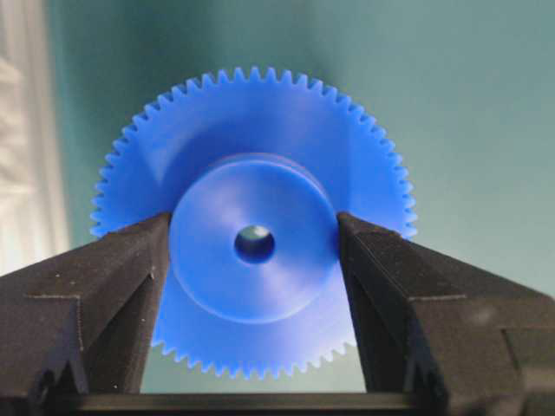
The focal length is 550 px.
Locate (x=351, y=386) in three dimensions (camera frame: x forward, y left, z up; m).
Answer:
(0.236, -0.036, -0.078)

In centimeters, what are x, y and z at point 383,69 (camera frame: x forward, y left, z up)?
(22.6, -4.8, 5.5)

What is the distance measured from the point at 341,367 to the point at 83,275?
6.07 inches

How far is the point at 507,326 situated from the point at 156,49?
17.4 centimetres

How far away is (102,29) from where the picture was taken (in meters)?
0.216

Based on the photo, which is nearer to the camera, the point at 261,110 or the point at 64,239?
the point at 261,110

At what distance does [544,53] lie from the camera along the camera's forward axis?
0.755 feet

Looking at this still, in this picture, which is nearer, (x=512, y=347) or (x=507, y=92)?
(x=512, y=347)

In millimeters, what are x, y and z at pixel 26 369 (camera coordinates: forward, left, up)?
(76, 33, -23)

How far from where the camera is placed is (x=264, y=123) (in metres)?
0.165

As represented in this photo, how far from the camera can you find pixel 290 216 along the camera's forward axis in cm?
15.7

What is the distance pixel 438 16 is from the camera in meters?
0.225

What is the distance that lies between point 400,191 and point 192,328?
0.078 meters

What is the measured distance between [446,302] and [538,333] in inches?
0.61

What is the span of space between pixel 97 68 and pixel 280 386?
0.150 metres

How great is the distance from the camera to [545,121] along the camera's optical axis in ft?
0.766

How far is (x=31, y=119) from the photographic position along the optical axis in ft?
0.680

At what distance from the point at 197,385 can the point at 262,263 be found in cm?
10.0

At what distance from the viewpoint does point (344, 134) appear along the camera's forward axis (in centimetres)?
16.6

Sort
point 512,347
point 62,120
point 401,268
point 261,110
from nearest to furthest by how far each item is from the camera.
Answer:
point 512,347, point 401,268, point 261,110, point 62,120

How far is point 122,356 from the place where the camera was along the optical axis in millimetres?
122

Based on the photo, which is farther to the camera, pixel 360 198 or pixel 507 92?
pixel 507 92

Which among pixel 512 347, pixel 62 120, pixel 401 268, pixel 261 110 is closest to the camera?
pixel 512 347
